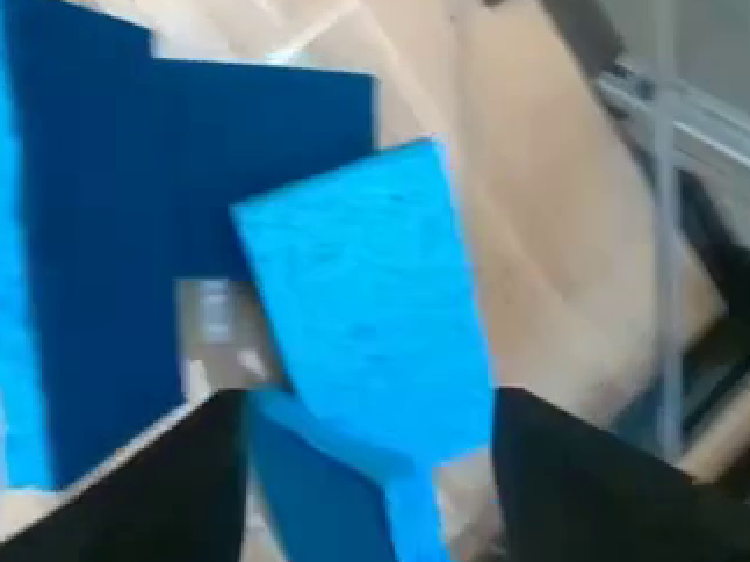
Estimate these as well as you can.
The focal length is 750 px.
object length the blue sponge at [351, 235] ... 0.084 metres
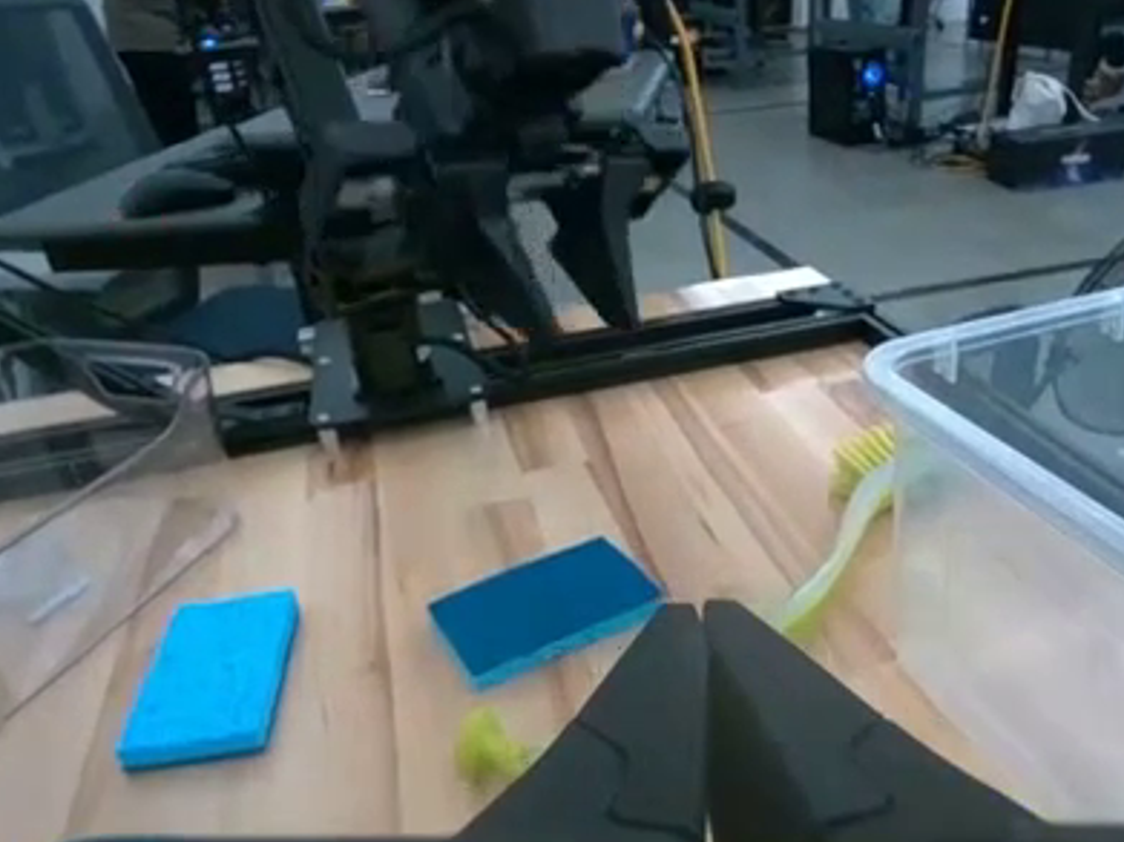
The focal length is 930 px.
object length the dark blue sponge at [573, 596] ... 0.103 metres
